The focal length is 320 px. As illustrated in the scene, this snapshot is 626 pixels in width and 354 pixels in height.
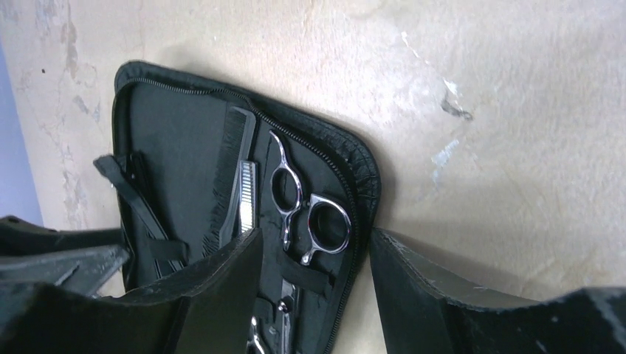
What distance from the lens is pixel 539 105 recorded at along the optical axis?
0.104 meters

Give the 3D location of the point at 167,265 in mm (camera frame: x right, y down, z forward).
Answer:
(-122, 68, 256)

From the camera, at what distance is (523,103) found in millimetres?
107

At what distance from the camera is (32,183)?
56.0 centimetres

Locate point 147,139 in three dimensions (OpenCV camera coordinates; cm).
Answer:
(-13.3, -3.3, 24.6)

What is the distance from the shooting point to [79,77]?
0.330m

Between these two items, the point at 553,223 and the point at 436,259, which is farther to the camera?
the point at 436,259

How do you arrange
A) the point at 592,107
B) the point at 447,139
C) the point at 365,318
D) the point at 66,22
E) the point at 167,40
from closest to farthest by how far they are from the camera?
the point at 592,107 → the point at 447,139 → the point at 365,318 → the point at 167,40 → the point at 66,22

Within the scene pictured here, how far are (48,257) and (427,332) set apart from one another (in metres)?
0.278

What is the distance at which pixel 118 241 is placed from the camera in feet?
0.973

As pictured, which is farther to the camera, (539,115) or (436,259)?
(436,259)

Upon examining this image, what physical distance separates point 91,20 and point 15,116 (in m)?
0.390

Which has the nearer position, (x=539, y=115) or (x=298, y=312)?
(x=539, y=115)

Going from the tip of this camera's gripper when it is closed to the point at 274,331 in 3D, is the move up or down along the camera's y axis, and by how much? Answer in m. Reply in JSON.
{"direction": "down", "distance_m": 0.066}

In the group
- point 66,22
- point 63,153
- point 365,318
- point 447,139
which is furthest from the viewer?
point 63,153

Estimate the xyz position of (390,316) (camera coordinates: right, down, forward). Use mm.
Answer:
(23, 44, 104)

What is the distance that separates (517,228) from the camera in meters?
0.115

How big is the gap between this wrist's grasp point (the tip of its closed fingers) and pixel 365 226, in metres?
0.024

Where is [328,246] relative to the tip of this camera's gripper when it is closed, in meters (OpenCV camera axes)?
(0.007, 0.006, 0.010)

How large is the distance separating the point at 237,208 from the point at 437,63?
13.4cm

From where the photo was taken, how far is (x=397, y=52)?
129 millimetres

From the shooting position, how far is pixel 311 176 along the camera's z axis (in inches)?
6.29

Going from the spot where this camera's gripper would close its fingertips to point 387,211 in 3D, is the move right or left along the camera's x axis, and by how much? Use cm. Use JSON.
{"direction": "right", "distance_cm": 3.3}

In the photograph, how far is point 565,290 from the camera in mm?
110

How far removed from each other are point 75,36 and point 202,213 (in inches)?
9.88

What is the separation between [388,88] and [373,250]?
6.8 centimetres

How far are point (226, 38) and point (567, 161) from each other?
0.176 meters
